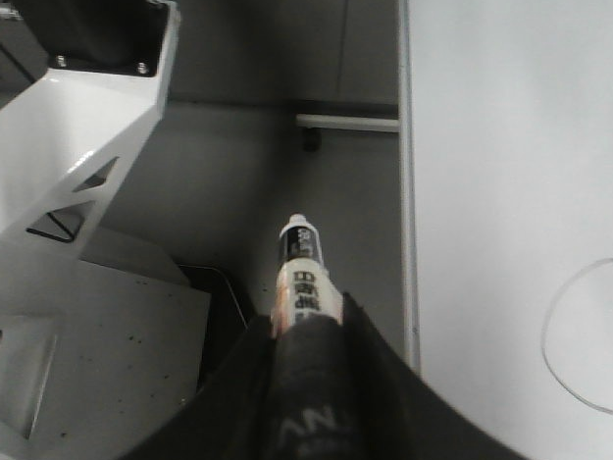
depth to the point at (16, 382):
0.471 metres.
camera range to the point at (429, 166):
0.472 metres.
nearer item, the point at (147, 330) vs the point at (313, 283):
The point at (313, 283).
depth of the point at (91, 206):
0.490 metres.
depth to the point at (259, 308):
1.123 metres.
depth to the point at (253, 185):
1.232 metres.
